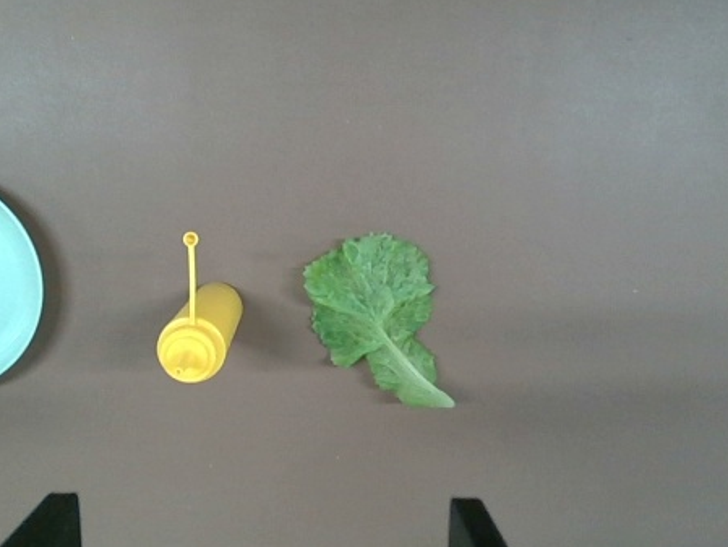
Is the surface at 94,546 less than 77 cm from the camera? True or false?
True.
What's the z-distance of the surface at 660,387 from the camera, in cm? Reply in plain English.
The surface at 660,387 lies at roughly 60.7 cm from the camera.
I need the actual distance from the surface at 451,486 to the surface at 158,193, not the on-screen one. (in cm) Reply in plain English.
In the real scene, the surface at 451,486 and the surface at 158,193 are separated by 38.6 cm, point to point.
